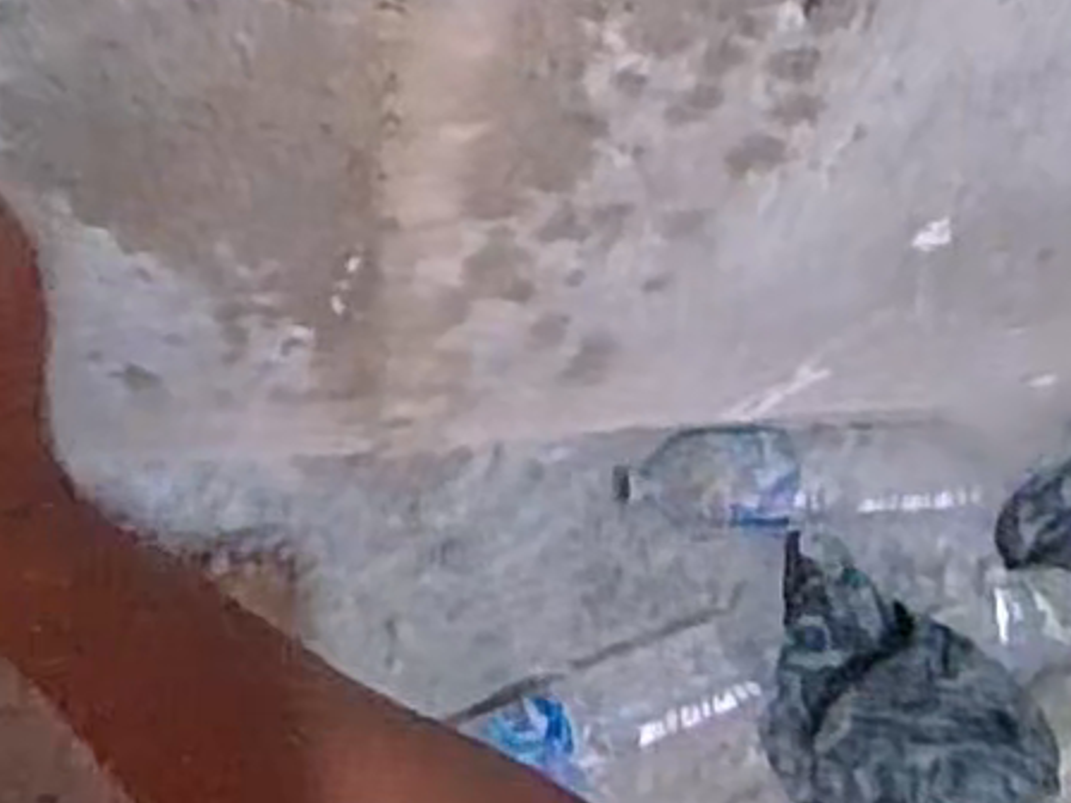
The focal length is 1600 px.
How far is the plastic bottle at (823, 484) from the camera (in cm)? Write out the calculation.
Opposite edges: (615, 477), (983, 477)
Real span ≈ 31.7 cm
Span in pixels = 983 - 615 = 368 px
Distance = focal length × real span / span in pixels = 1600 × 31.7 / 368 = 137.8 cm
